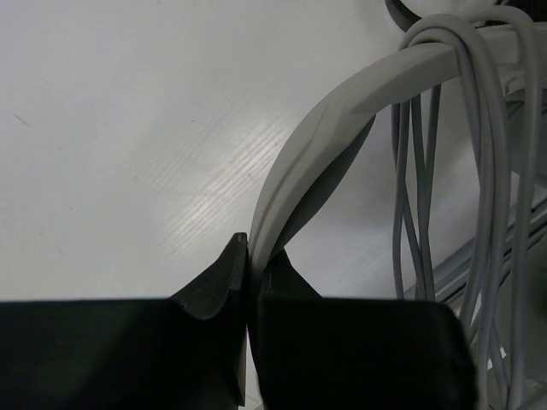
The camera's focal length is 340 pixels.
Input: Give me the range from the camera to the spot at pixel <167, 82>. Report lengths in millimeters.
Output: Roughly 303 millimeters.
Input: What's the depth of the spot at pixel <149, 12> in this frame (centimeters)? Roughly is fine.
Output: The camera is 29 centimeters from the spot at pixel <149, 12>.
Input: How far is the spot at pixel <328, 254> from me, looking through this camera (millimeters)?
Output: Maybe 325 millimeters.
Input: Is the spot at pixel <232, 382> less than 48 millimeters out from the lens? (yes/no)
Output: no
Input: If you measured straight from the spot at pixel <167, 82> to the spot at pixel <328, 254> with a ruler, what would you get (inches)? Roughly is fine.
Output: Roughly 9 inches in a straight line.
